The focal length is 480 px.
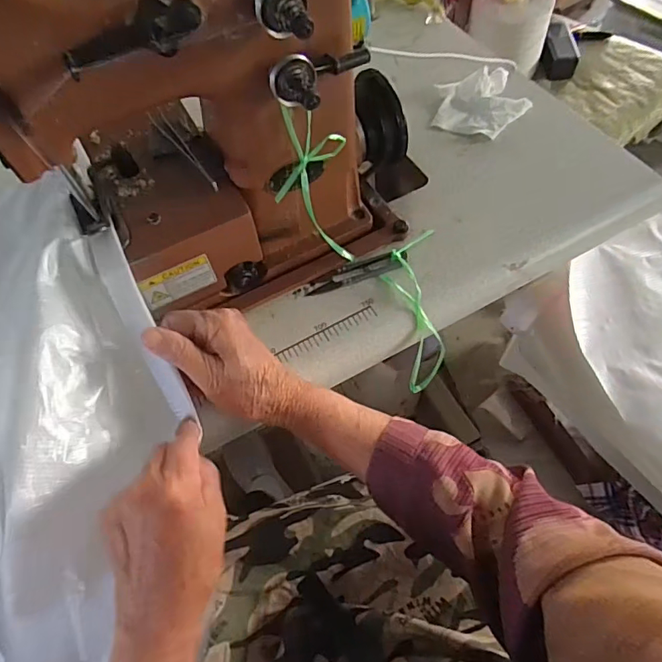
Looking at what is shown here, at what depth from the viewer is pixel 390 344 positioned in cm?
44.6

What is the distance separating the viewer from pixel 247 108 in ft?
1.149

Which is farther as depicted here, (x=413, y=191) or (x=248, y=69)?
(x=413, y=191)

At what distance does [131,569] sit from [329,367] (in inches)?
8.40

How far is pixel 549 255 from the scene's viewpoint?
1.560 ft

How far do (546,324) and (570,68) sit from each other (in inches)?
29.07

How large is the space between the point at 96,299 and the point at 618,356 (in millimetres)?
565

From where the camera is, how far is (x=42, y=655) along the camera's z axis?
331mm

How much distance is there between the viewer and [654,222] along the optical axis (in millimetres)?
674

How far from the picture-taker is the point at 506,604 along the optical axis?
1.025ft

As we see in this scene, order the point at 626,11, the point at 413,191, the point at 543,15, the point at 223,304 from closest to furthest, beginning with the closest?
the point at 223,304
the point at 413,191
the point at 543,15
the point at 626,11

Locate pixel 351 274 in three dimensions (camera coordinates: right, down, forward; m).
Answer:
(0.020, -0.055, 0.462)

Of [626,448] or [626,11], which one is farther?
[626,11]

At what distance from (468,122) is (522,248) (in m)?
0.182

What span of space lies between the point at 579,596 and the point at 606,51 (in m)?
1.211

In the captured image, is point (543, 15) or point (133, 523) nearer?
point (133, 523)

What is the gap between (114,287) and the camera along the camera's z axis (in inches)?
14.30

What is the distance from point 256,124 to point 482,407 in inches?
36.29

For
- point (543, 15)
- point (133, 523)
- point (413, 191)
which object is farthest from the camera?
point (543, 15)

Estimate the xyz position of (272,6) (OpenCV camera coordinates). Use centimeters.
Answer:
(-3.4, -19.0, 27.7)

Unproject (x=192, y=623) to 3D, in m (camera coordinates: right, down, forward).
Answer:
(-0.085, 0.179, 0.301)

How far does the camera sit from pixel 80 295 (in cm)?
36.4

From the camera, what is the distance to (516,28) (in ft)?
3.081
